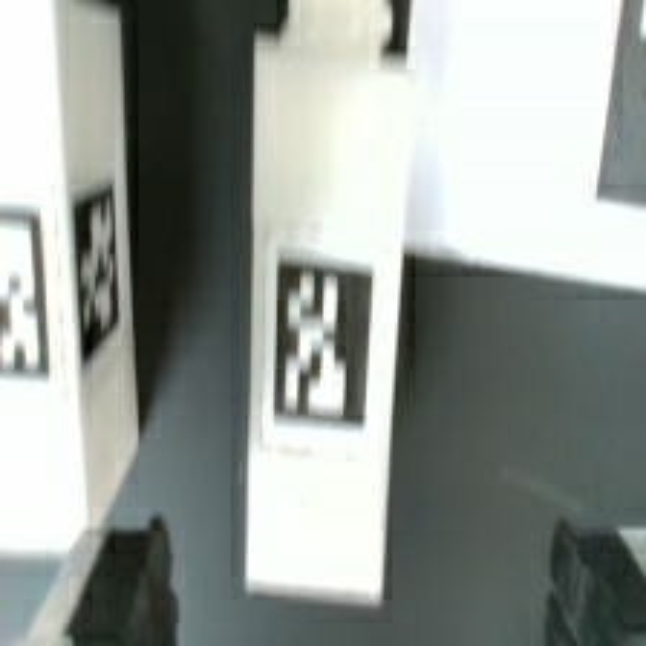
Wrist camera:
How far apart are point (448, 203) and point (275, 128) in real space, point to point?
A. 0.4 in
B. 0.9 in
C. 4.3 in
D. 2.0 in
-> D.
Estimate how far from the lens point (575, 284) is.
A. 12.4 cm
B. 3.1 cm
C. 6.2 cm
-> A.
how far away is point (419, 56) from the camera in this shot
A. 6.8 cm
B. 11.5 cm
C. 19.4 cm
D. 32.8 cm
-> B.
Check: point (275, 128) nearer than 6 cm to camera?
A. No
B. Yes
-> A.
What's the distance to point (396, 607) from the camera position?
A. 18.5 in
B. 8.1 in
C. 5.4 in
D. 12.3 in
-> C.
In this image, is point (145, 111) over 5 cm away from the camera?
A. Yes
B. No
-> A.
